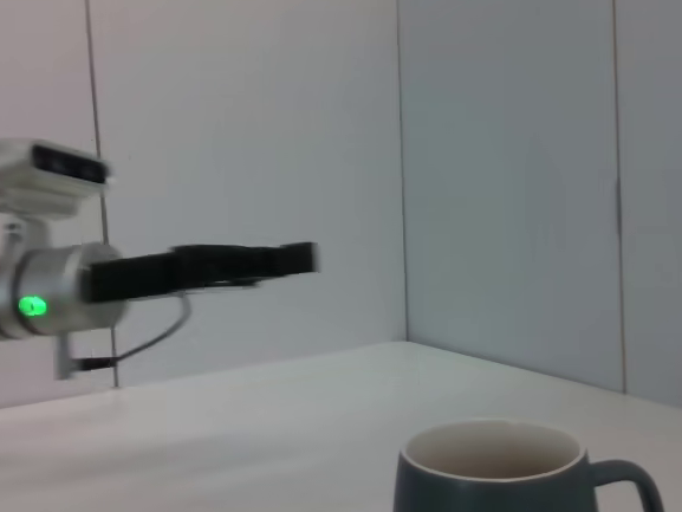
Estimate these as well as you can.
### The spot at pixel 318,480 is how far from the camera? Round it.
About 53 centimeters.

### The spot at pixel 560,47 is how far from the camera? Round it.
About 74 centimeters.

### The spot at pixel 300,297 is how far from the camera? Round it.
About 97 centimeters.

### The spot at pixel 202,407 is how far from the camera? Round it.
About 76 centimeters.

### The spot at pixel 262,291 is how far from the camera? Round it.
About 94 centimeters.

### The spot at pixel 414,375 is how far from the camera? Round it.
About 84 centimeters.

